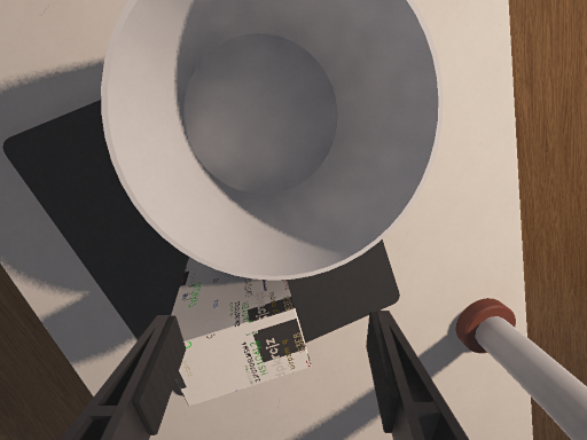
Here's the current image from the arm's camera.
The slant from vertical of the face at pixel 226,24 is 7°.
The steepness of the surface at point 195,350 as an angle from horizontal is 0°.
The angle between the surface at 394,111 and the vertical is 5°.
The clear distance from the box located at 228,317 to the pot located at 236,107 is 1.2 centimeters.
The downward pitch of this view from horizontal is 69°.
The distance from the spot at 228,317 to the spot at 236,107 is 24.0 centimeters.
